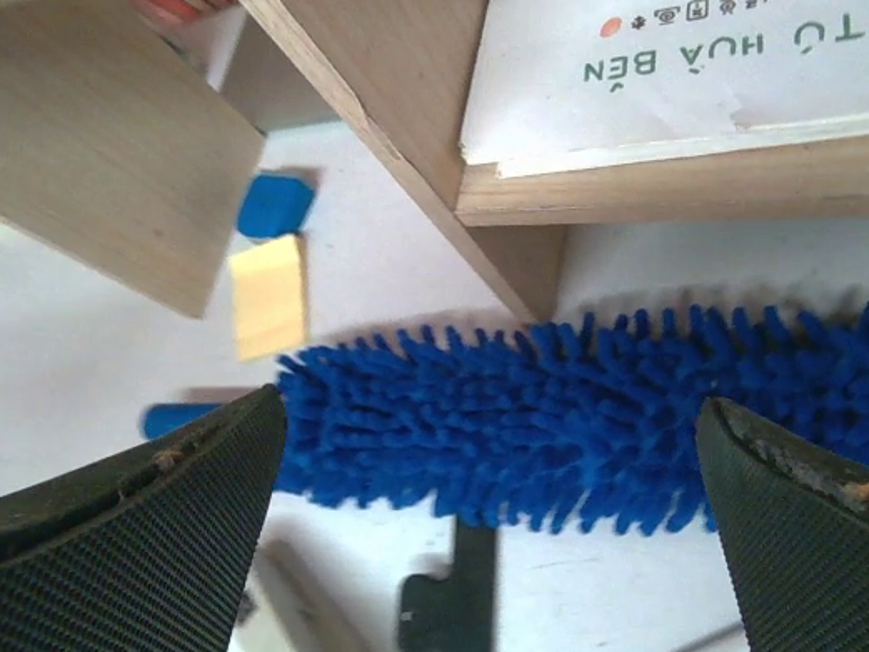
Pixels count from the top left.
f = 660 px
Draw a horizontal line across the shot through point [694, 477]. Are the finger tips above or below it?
above
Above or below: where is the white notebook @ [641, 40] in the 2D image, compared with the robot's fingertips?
above
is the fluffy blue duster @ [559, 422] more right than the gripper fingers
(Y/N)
Y
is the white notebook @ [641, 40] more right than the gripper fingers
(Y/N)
Y
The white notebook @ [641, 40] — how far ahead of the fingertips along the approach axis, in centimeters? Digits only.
13.5
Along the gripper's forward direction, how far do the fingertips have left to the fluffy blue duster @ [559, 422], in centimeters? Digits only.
7.1
